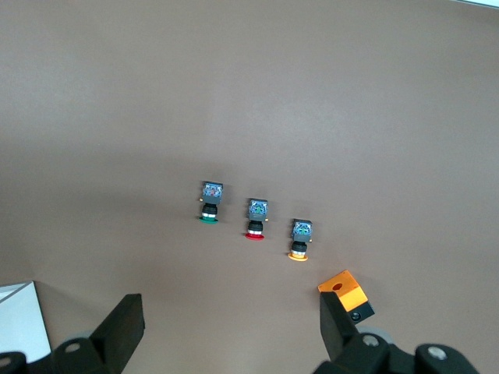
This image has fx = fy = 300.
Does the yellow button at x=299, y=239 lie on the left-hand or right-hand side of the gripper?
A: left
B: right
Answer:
B
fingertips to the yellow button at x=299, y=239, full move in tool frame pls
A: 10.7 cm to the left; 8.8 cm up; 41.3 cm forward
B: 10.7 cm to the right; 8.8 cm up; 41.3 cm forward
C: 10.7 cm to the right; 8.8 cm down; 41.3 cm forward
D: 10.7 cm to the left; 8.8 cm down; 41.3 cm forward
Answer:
C
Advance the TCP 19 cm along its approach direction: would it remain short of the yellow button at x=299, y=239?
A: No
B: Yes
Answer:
B
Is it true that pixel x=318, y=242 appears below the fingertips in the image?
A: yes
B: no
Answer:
B
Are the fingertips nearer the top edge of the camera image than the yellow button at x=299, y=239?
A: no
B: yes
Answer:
A
